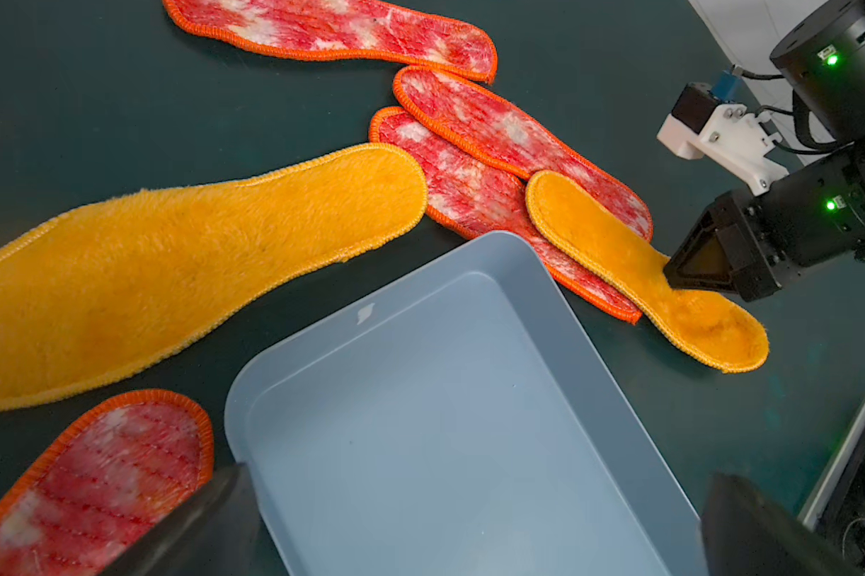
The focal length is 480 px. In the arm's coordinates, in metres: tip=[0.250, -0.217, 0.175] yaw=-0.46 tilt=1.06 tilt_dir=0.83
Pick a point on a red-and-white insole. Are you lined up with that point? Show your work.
Red-and-white insole: pixel (459, 108)
Spot straight below the gripper: (326, 514)
Offset right in the picture: about 0.054 m
Offset up in the picture: about 0.248 m
Picture right, in the arm's axes = (cos(yaw), sin(yaw)) = (cos(-0.46), sin(-0.46)) = (0.896, -0.444)
Picture up, in the arm's axes = (-sin(yaw), cos(yaw)) = (0.444, 0.896)
Move = offset right * picture right + offset up * picture up = 0.054 * (0.896, -0.444) + 0.248 * (0.444, 0.896) = (0.158, 0.198) m
New position = tip + move = (0.250, -0.217) + (0.158, 0.198) = (0.408, -0.019) m
Distance to move = sqrt(0.158^2 + 0.198^2) = 0.253 m
Lined up (within 0.02 m)? 0.253 >= 0.02, so no
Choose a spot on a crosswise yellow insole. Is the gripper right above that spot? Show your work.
Crosswise yellow insole: pixel (95, 296)
Spot straight below the gripper: (326, 514)
Offset right in the picture: about -0.115 m
Offset up in the picture: about 0.079 m
Picture right, in the arm's axes = (cos(yaw), sin(yaw)) = (cos(-0.46), sin(-0.46)) = (0.896, -0.444)
Picture up, in the arm's axes = (-sin(yaw), cos(yaw)) = (0.444, 0.896)
Move = offset right * picture right + offset up * picture up = -0.115 * (0.896, -0.444) + 0.079 * (0.444, 0.896) = (-0.068, 0.122) m
New position = tip + move = (0.250, -0.217) + (-0.068, 0.122) = (0.182, -0.095) m
Distance to move = sqrt((-0.068)^2 + 0.122^2) = 0.140 m
Lined up (within 0.02 m)? 0.140 >= 0.02, so no
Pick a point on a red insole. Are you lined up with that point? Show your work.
Red insole: pixel (279, 13)
Spot straight below the gripper: (326, 514)
Offset right in the picture: about -0.078 m
Offset up in the picture: about 0.278 m
Picture right, in the arm's axes = (cos(yaw), sin(yaw)) = (cos(-0.46), sin(-0.46)) = (0.896, -0.444)
Picture up, in the arm's axes = (-sin(yaw), cos(yaw)) = (0.444, 0.896)
Move = offset right * picture right + offset up * picture up = -0.078 * (0.896, -0.444) + 0.278 * (0.444, 0.896) = (0.054, 0.284) m
New position = tip + move = (0.250, -0.217) + (0.054, 0.284) = (0.304, 0.067) m
Distance to move = sqrt(0.054^2 + 0.284^2) = 0.289 m
Lined up (within 0.02 m)? 0.289 >= 0.02, so no
